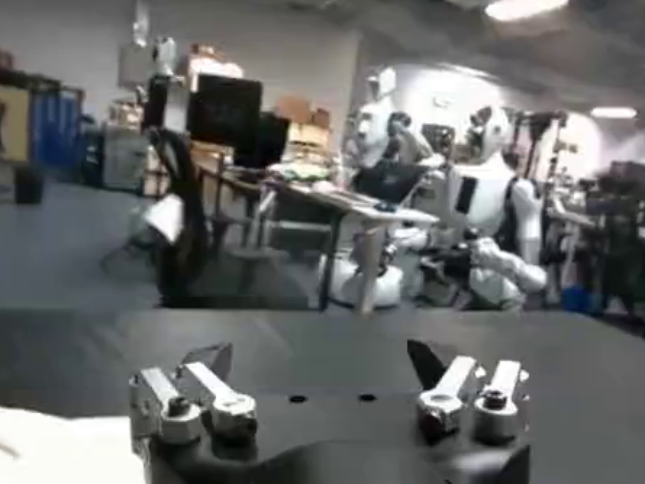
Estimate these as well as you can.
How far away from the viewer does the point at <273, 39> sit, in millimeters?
About 6219mm.
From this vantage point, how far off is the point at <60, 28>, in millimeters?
It's roughly 5886mm from the lens.
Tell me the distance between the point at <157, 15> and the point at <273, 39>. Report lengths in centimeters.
Approximately 154.8cm.
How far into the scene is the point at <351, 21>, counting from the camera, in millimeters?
6175mm, roughly.
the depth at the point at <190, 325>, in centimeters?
The depth is 53.9cm.
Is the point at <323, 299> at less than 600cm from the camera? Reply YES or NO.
YES
